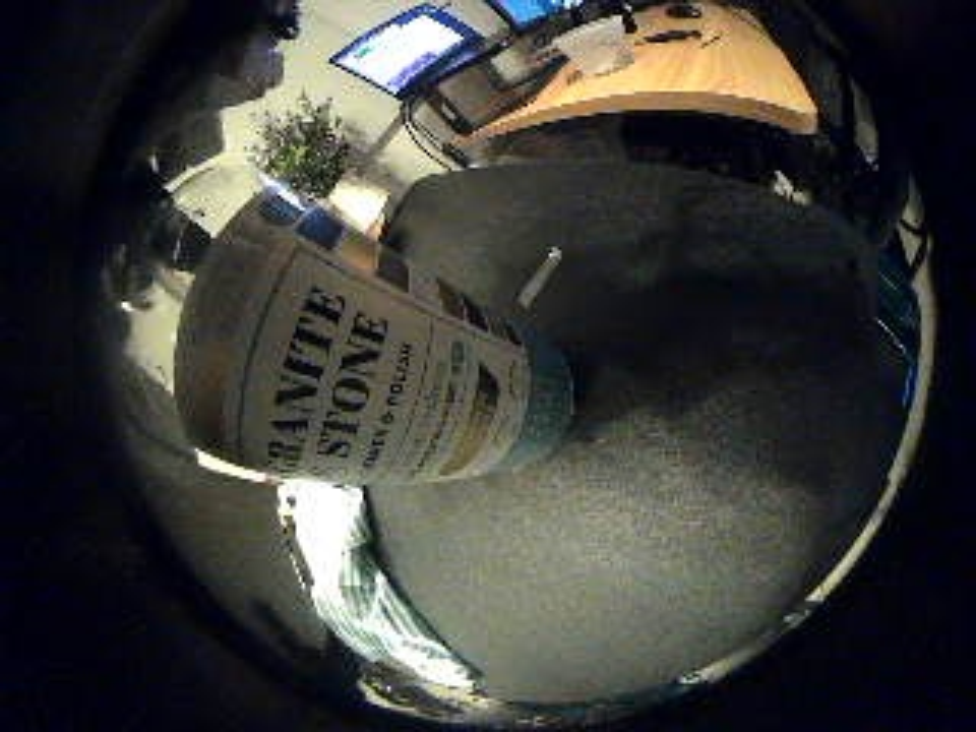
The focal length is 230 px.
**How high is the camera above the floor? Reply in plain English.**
The camera is at 10.7 centimeters.

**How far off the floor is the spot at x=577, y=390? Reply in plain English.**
It's 0.0 centimeters up.

